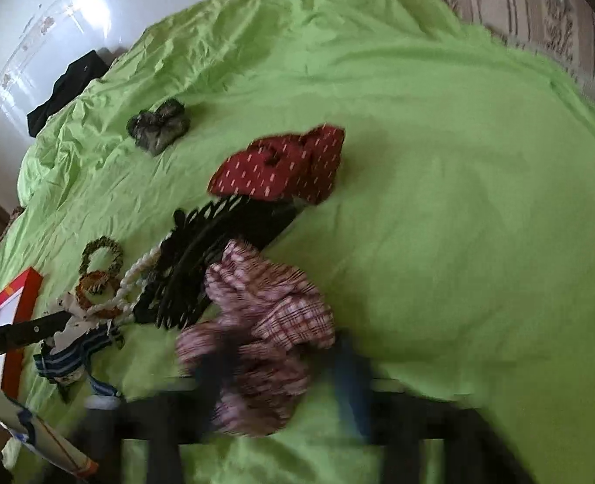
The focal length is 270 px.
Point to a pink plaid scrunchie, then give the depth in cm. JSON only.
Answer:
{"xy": [268, 312], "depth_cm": 11.2}

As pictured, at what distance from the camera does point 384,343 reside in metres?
0.11

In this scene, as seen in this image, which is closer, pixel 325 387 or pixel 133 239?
pixel 325 387

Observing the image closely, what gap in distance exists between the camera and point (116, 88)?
367 millimetres

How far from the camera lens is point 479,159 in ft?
0.49

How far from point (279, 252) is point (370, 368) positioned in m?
0.09

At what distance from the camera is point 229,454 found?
97mm

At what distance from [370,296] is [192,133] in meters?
0.32

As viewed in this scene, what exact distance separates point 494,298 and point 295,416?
0.363 feet

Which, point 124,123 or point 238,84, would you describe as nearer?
point 238,84

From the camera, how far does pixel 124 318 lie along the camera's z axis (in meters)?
0.17

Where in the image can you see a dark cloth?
(67, 89)

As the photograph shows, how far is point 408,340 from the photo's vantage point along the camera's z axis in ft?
0.35

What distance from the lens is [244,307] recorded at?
0.383 ft

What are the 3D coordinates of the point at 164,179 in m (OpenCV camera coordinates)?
(-0.148, -0.073, 0.269)

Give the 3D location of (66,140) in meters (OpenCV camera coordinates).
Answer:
(-0.508, -0.244, 0.399)

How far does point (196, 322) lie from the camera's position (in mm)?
150

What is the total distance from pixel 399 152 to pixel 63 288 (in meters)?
0.38

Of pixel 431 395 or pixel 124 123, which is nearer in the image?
pixel 431 395
